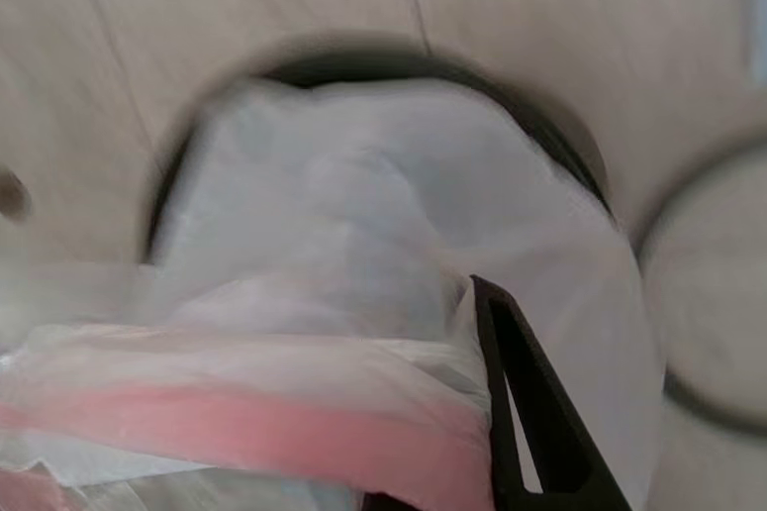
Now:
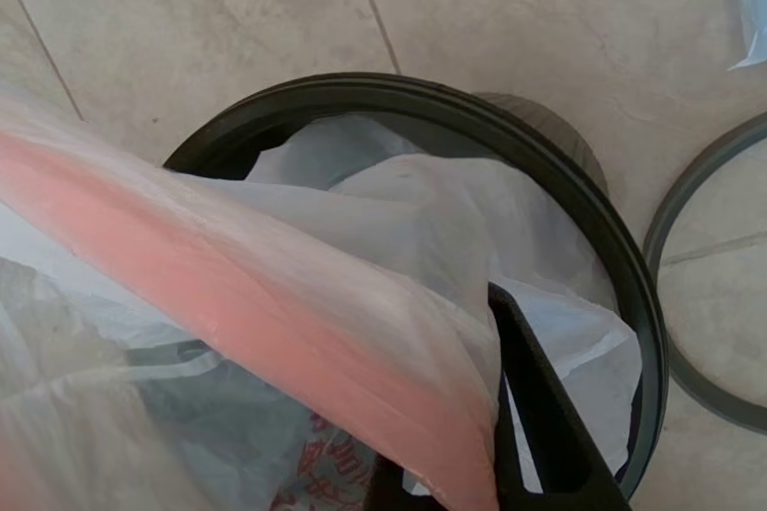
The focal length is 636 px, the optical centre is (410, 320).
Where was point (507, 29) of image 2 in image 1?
[532, 14]
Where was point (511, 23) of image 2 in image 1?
[537, 9]
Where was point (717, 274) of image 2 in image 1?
[696, 275]
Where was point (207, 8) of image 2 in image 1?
out of view
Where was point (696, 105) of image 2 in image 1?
[699, 111]
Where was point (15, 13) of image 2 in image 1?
out of view
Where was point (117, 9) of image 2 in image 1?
out of view
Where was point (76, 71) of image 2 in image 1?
out of view
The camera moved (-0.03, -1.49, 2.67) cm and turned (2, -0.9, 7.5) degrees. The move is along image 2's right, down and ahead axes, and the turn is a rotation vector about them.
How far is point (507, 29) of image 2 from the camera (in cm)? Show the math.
Match in image 1: (532, 14)
Lens distortion: small
With the camera's turn undone = (532, 14) rotated by (-2, 0.9, -7.5) degrees = (501, 26)
Disparity in x = 501 - 507 = -6 px, too small to triangulate
Depth ≈ 45.7 cm
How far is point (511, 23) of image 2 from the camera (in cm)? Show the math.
Match in image 1: (537, 9)
Lens distortion: small
With the camera's turn undone = (537, 9) rotated by (-2, 0.9, -7.5) degrees = (505, 21)
Disparity in x = 505 - 511 = -6 px, too small to triangulate
Depth ≈ 45.5 cm
